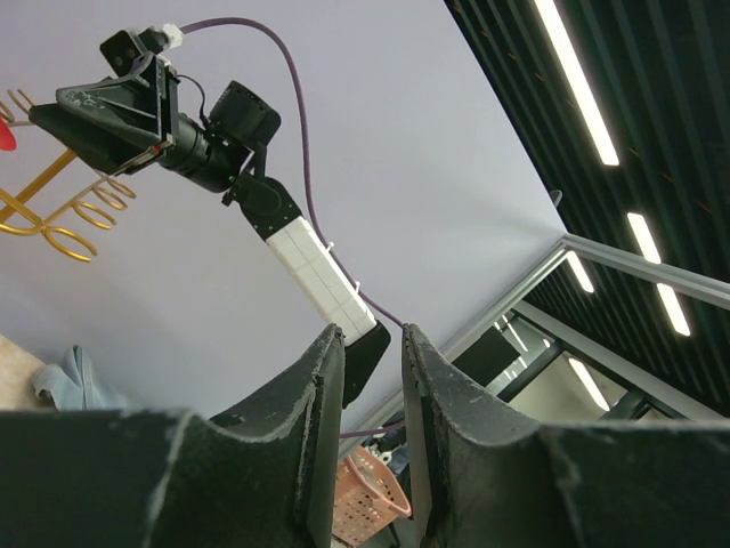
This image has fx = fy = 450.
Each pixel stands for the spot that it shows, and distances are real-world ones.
Give an estimate of the distance between the spot at x=630, y=359 and the spot at x=411, y=128. Roughly is fine. -> about 4.6m
Which would the camera see as farther away: the spot at x=552, y=258 or the spot at x=349, y=191? -> the spot at x=552, y=258
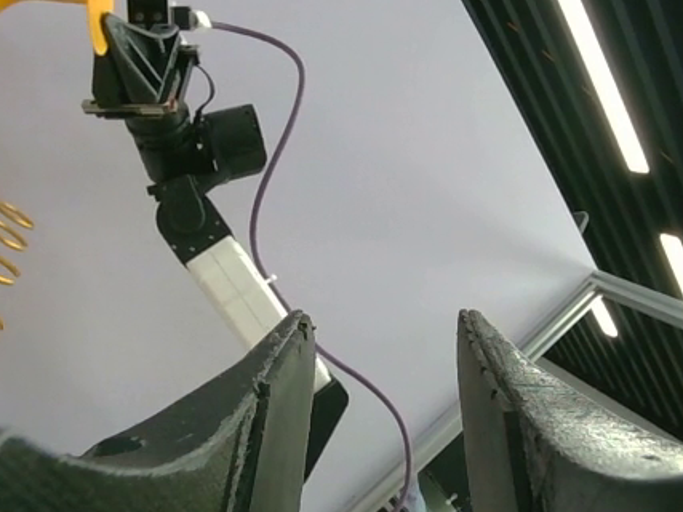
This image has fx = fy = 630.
Give an estimate of the distance between the spot at x=631, y=336 and the spot at x=600, y=5. Roughly is fine. -> about 2.5m
Which would the camera see as farther away: the spot at x=650, y=45 or the spot at x=631, y=336? -> the spot at x=631, y=336
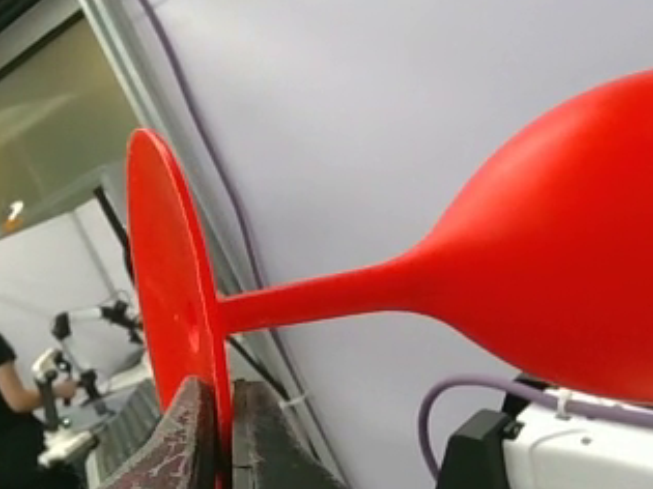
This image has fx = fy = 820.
Give an estimate of the distance between the spot at x=444, y=357 and the spot at x=183, y=467. Roughly is fine. -> about 0.8m
Which would the camera see as farther away: the spot at x=79, y=224 or the spot at x=183, y=467? -> the spot at x=79, y=224
